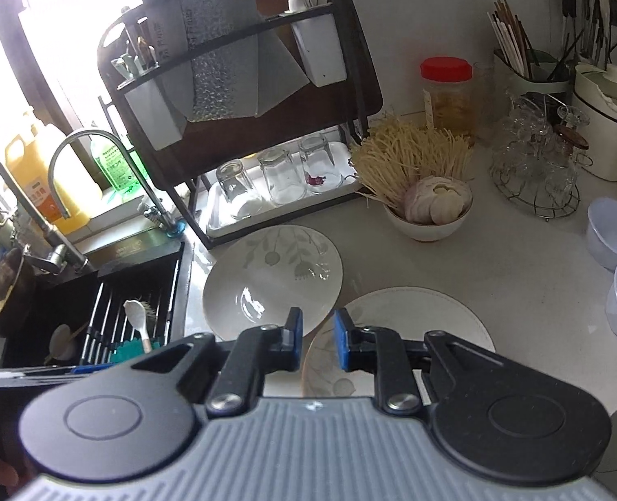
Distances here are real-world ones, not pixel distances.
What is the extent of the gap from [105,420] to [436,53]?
61.6cm

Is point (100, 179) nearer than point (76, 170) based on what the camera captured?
No

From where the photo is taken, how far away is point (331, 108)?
0.429 m

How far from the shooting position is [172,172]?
44.4 cm

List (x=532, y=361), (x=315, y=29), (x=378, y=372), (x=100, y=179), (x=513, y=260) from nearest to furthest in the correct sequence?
(x=378, y=372)
(x=532, y=361)
(x=315, y=29)
(x=513, y=260)
(x=100, y=179)

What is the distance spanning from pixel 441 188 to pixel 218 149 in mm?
344

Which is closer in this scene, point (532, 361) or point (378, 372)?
point (378, 372)

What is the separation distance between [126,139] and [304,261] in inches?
14.36

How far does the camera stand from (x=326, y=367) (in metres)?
0.291

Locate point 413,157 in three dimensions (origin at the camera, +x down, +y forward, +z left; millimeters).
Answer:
(-115, 343, -130)

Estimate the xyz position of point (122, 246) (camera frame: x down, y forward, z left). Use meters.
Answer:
(-0.005, 0.570, 0.410)

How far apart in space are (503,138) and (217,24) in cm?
40.9

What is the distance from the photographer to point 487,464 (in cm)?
3.3

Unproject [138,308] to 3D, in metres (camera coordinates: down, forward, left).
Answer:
(0.112, 0.492, 0.318)

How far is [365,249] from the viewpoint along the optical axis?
1.333 feet

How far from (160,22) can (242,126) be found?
21.7 centimetres

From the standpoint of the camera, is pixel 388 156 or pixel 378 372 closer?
pixel 378 372

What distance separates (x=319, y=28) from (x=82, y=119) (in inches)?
25.02

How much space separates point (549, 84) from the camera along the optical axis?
361mm

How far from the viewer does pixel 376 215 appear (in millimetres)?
440

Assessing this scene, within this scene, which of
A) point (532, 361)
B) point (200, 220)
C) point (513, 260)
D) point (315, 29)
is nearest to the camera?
point (532, 361)

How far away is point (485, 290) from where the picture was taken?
1.043ft

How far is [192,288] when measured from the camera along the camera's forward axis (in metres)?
0.438
